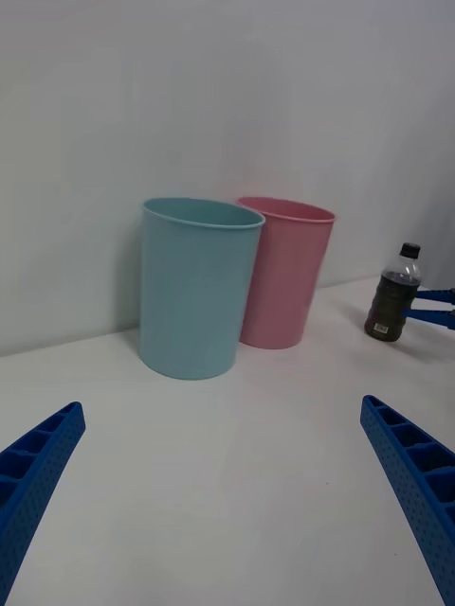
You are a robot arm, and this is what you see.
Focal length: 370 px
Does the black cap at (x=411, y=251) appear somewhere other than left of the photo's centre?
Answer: yes
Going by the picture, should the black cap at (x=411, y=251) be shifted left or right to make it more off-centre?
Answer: right
